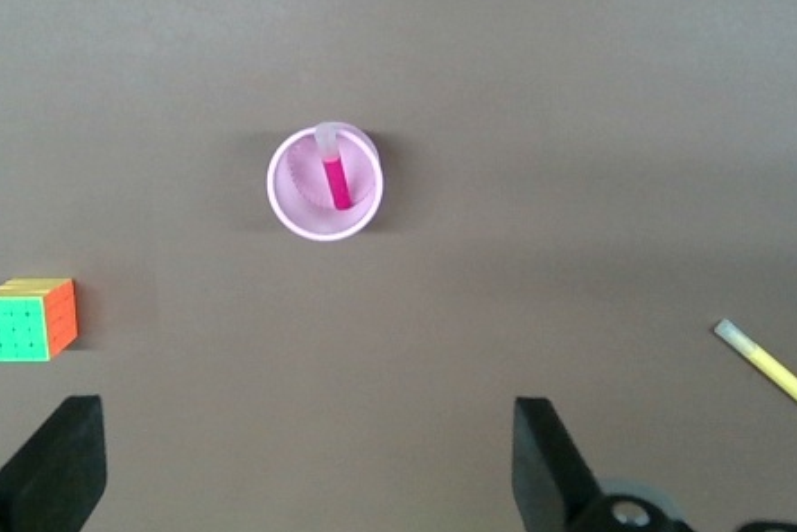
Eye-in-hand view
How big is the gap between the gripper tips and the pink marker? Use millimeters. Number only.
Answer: 381
